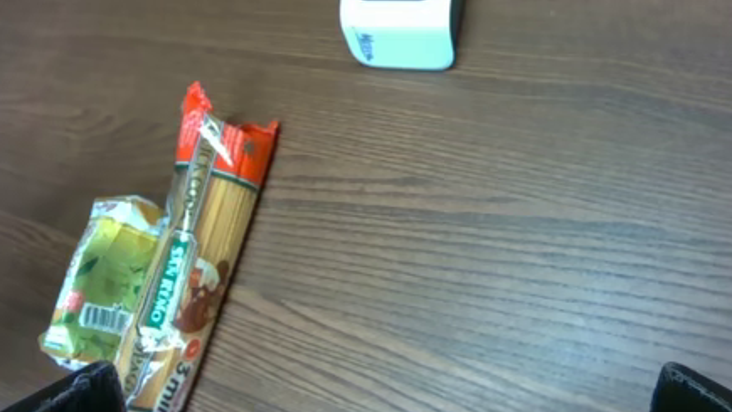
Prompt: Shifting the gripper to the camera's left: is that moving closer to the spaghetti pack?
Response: yes

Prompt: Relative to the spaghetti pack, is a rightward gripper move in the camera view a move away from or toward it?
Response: away from

